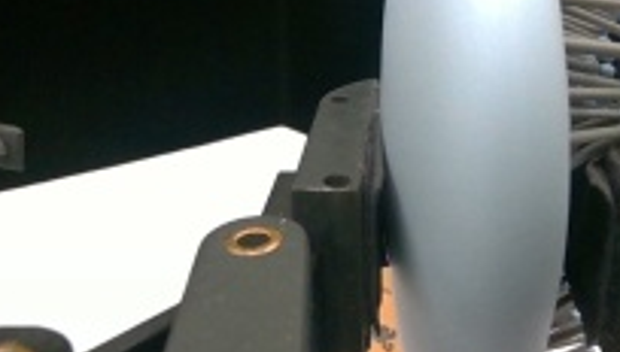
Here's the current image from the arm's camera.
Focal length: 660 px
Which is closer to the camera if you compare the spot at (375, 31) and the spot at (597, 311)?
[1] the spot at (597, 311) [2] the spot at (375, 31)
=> 1
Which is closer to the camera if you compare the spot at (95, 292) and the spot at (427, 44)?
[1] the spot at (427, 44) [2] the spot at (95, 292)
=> 1
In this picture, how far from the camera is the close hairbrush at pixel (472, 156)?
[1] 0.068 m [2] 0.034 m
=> 1
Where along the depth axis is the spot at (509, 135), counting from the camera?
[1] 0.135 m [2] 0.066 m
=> 2
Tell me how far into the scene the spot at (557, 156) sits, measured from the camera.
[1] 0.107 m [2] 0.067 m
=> 2
